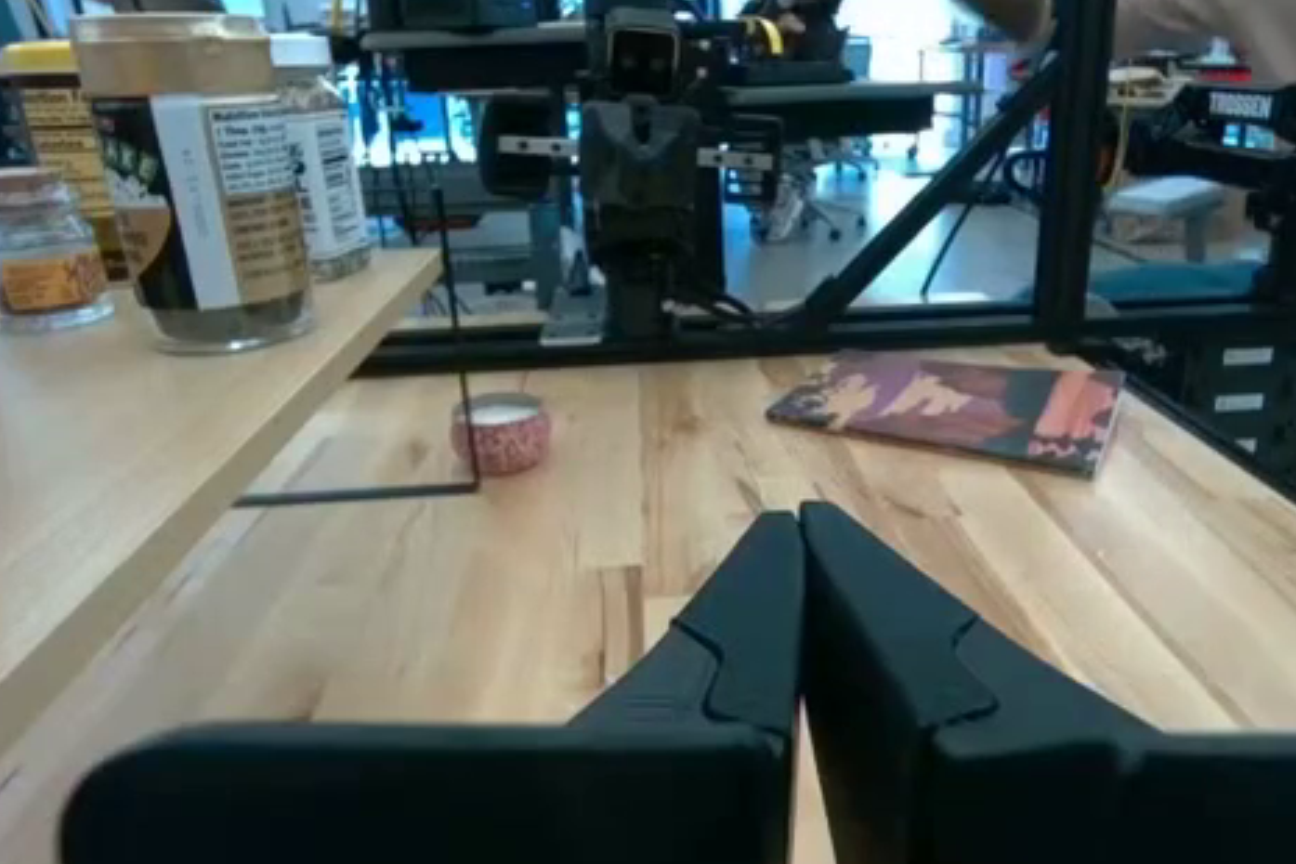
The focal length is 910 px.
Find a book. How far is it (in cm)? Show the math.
Location: (1015, 413)
Opposite edges: (782, 398), (1113, 425)
Size in the image = √((1113 − 782)² + (425 − 398)²) = 332 px
Real size ≈ 23.3 cm
Depth = focal length × real size / size in the image = 910 × 23.3 / 332 = 63.9 cm
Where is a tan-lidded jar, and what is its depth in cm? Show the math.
Location: (174, 65)
Opposite edges: (164, 14), (244, 348)
Size in the image = √((244 − 164)² + (348 − 14)²) = 343 px
Real size ≈ 11.9 cm
Depth = focal length × real size / size in the image = 910 × 11.9 / 343 = 31.6 cm
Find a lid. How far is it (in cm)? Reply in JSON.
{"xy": [43, 57], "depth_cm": 38.6}
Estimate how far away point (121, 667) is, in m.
0.391
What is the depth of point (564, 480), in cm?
56.7
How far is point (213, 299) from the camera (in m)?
0.322
